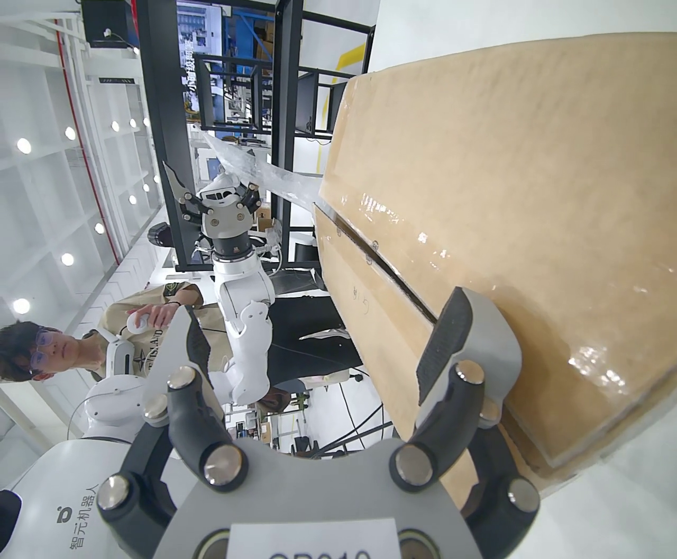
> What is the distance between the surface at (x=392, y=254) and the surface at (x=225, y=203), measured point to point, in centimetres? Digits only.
31.3
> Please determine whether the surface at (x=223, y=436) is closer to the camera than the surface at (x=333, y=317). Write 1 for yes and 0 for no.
1
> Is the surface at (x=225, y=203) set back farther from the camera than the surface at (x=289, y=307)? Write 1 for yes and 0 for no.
0
